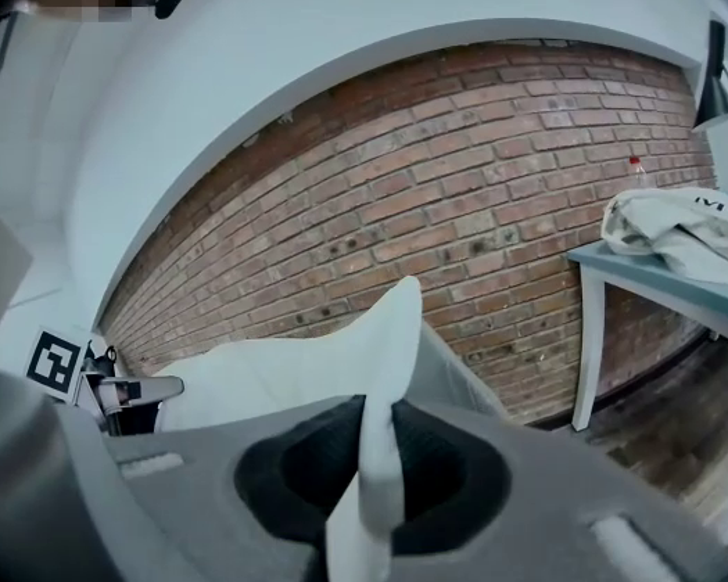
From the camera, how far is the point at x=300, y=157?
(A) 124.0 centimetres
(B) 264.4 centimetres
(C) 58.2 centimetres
(C)
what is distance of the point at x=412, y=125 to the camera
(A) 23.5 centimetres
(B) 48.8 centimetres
(B)
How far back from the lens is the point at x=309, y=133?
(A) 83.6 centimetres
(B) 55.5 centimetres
(B)
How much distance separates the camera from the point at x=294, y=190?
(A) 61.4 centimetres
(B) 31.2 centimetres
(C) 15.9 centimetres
(A)
